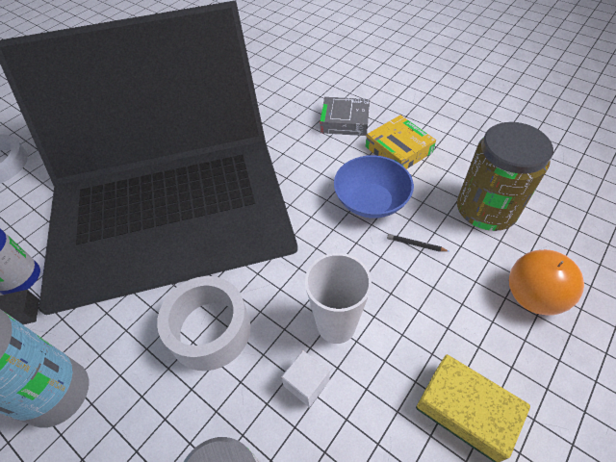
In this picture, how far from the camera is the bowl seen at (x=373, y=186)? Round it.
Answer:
about 66 cm
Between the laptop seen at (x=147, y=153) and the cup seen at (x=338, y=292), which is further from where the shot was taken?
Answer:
the laptop
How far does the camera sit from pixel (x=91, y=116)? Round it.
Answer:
about 65 cm
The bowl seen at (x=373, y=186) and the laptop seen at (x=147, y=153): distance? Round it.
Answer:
about 37 cm
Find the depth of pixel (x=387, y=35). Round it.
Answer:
about 92 cm
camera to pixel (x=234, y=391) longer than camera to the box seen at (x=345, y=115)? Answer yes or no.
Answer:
no
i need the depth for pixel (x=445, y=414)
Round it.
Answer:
about 43 cm
